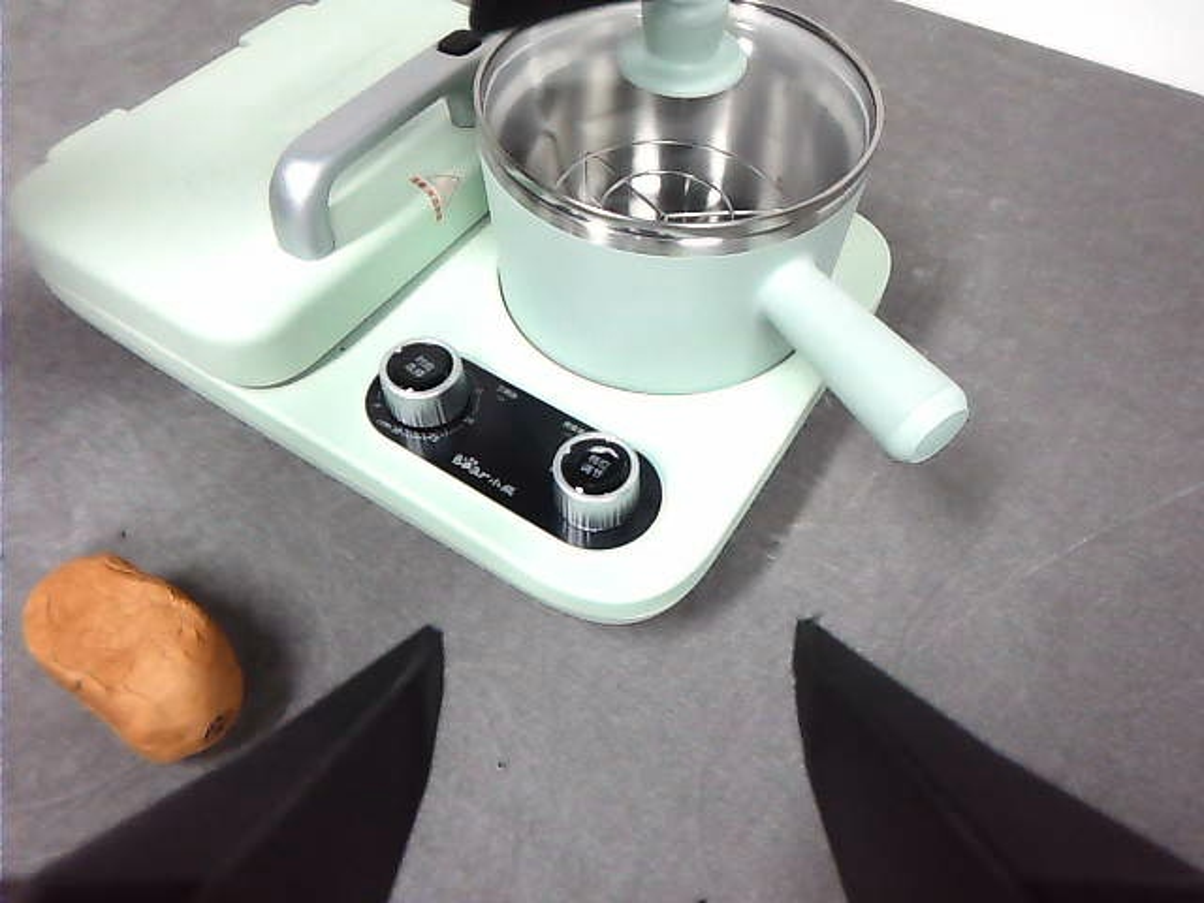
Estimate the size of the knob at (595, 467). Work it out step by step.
True size: about 3.8 cm
Endpoints: (595, 433), (595, 531)
Size in the image = 531 - 433 = 98 px
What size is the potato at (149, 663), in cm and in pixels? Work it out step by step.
True size: about 8.9 cm
Endpoints: (49, 576), (226, 730)
Size in the image = sqrt((226 - 49)^2 + (730 - 576)^2) = 235 px
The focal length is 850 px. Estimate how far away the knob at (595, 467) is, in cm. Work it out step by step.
Distance from the camera = focal length * true size / size in the image = 850 * 3.8 / 98 = 33.0 cm
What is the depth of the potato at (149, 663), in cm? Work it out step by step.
Distance from the camera = focal length * true size / size in the image = 850 * 8.9 / 235 = 32.2 cm
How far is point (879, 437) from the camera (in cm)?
29.3
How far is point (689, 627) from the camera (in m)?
0.360
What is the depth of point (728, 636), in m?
0.358
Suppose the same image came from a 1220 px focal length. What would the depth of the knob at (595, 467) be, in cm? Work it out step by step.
Distance from the camera = focal length * true size / size in the image = 1220 * 3.8 / 98 = 47.3 cm
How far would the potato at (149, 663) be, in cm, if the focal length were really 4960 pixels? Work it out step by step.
Distance from the camera = focal length * true size / size in the image = 4960 * 8.9 / 235 = 187.8 cm
